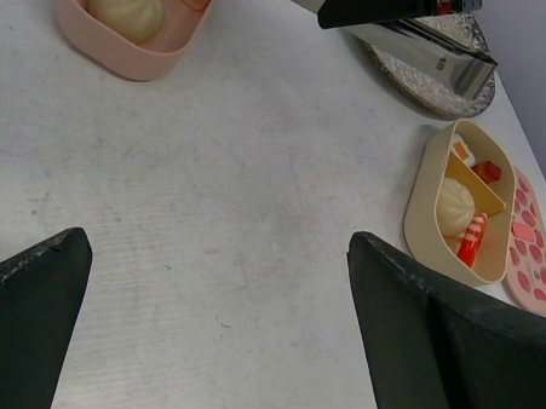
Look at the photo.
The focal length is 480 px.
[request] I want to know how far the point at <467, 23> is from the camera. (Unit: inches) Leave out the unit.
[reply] 27.2
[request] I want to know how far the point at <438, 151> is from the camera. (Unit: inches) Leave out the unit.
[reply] 19.8
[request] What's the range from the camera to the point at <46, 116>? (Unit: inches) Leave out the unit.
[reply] 12.2
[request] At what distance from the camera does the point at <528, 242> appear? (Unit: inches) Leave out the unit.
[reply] 22.8
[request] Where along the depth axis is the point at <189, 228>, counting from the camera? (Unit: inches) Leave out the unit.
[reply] 13.5
